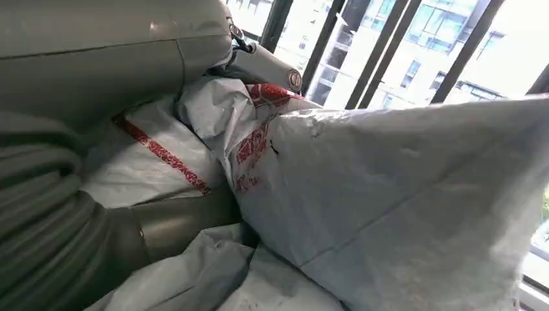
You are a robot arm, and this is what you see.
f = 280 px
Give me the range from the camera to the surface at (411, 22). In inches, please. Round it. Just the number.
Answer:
104
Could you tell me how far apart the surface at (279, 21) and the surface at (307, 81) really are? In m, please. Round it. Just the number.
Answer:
0.77
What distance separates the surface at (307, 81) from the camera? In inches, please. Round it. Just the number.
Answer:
124
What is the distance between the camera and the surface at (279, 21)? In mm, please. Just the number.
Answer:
3184
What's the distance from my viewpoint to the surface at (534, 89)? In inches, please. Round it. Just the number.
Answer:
91
